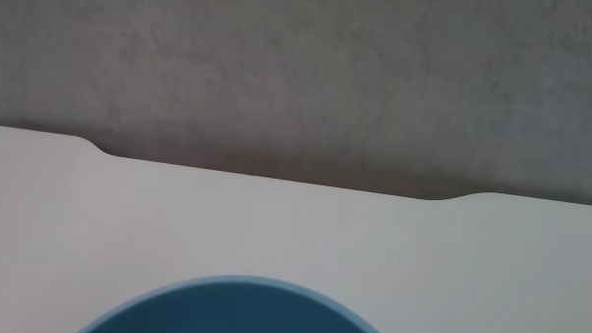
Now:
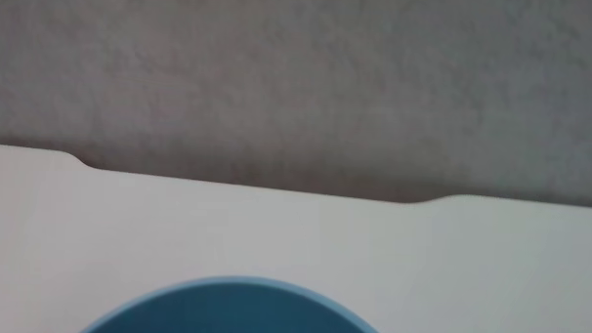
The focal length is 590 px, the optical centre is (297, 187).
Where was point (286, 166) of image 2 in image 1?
[304, 157]
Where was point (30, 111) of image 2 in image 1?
[45, 95]
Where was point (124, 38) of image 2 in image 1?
[141, 22]
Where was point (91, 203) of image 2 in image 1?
[104, 190]
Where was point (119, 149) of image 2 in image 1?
[134, 136]
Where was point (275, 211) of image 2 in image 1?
[292, 204]
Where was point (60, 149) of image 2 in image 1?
[76, 135]
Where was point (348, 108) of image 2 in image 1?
[369, 100]
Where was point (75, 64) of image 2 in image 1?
[91, 48]
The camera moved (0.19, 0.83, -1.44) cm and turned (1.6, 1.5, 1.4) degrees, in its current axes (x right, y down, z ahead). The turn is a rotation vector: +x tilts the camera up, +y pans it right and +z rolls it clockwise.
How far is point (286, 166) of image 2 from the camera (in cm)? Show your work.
Same point in image 1: (304, 157)
Lens distortion: small
With the camera's turn undone = (304, 157) rotated by (-1.6, -1.5, -1.4) degrees = (288, 174)
Parallax in y = 174 - 166 = 8 px, too small to triangulate
Depth by eye ~ 57.2 cm
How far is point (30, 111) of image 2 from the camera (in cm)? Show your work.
Same point in image 1: (45, 95)
Lens distortion: small
With the camera's turn undone = (45, 95) rotated by (-1.6, -1.5, -1.4) degrees = (26, 117)
Parallax in y = 117 - 111 = 6 px, too small to triangulate
Depth by eye ~ 60.7 cm
